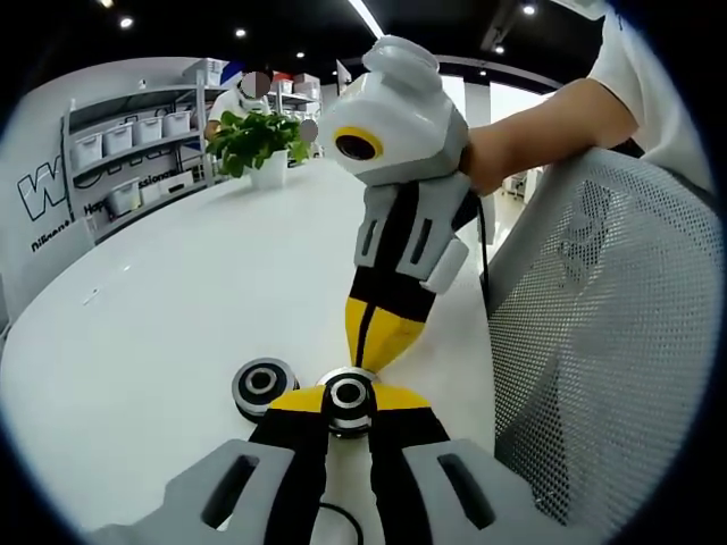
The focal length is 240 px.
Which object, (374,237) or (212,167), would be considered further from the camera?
(212,167)

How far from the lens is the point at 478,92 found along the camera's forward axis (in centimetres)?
370.1

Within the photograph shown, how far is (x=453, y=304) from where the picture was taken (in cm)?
21.3

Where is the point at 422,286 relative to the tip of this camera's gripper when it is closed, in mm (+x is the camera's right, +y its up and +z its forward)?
(31, 53, 11)

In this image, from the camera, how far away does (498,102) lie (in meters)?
3.650

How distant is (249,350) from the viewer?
0.172 metres

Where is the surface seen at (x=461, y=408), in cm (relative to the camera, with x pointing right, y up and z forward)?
(6.5, -8.3, 12.6)

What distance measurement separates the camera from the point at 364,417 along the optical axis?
0.114 metres

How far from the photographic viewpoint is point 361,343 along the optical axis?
5.75 inches

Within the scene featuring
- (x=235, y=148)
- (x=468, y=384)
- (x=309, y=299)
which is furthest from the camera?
(x=235, y=148)

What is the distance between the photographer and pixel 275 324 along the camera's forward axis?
19.8 centimetres

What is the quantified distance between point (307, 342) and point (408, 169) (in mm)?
142

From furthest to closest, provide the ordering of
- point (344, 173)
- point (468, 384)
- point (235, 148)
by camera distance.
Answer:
point (344, 173) → point (235, 148) → point (468, 384)

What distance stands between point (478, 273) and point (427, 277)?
172 mm

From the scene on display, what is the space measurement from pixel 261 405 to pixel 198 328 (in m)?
0.126

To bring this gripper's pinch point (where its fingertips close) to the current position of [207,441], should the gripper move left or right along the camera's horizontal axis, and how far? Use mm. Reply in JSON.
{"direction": "left", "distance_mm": 99}

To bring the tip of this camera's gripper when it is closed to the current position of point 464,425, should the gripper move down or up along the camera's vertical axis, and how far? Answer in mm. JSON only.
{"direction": "down", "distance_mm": 31}

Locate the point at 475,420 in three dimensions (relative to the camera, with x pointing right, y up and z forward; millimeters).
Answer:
(72, -89, 116)

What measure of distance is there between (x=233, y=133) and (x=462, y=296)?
30.31 inches

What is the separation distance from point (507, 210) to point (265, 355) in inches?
157.83

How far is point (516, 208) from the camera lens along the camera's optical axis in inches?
131.87

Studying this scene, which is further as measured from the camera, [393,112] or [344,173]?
[344,173]

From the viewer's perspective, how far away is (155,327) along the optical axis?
0.185 meters

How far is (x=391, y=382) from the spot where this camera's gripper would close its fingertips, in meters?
0.040

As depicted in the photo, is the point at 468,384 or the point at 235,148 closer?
the point at 468,384

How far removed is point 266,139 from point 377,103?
70.9 cm

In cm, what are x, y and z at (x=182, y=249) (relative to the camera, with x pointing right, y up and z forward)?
(-32.7, 5.2, 35.7)
